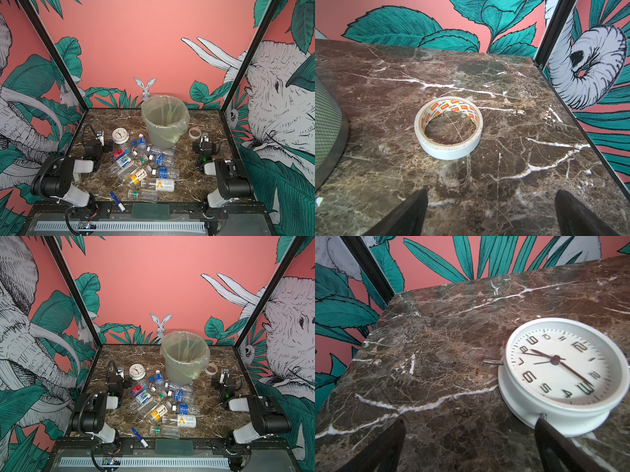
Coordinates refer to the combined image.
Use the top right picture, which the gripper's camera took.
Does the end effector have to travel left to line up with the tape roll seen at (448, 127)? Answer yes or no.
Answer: Yes.
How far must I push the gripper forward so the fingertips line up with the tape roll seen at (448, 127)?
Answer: ~11.9 cm.
